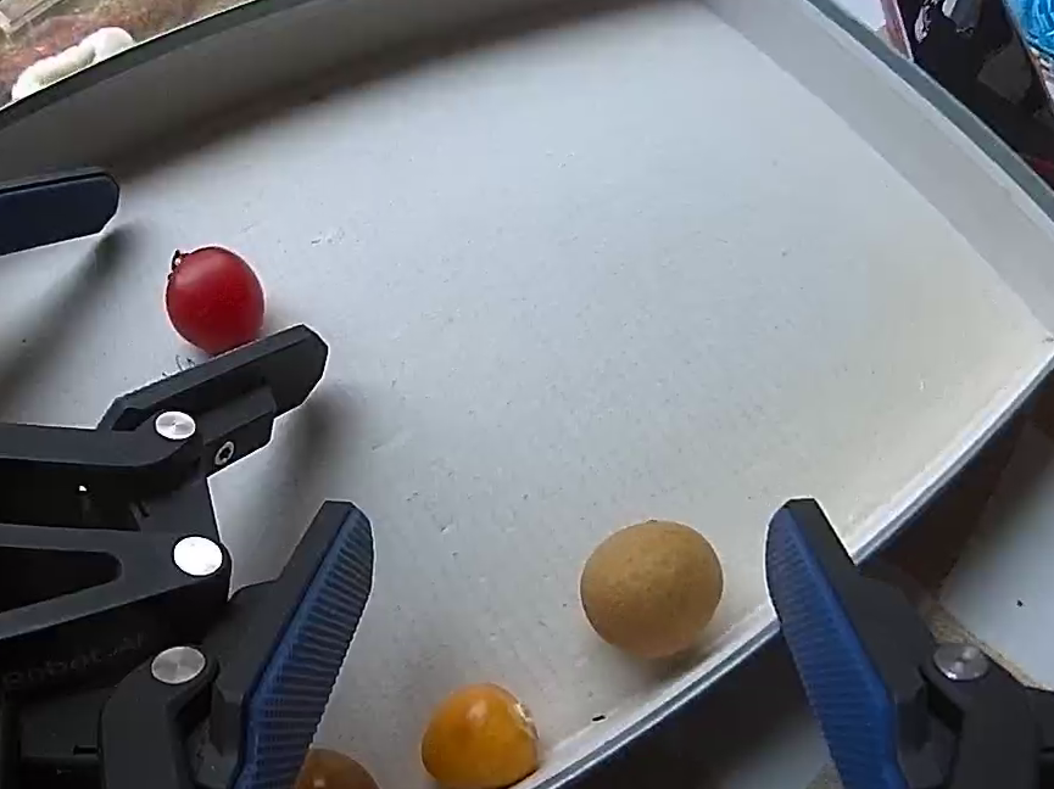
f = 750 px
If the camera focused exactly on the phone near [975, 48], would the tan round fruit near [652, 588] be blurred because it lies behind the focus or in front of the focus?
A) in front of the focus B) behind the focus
A)
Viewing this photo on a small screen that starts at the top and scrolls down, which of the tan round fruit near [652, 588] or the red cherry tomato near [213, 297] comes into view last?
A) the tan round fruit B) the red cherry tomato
A)
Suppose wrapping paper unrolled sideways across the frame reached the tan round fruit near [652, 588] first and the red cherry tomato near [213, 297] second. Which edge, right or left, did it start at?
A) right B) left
A)
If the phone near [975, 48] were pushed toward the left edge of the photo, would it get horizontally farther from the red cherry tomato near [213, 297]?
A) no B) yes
A)
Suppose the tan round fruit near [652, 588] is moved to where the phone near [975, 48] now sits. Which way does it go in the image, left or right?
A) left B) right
B)
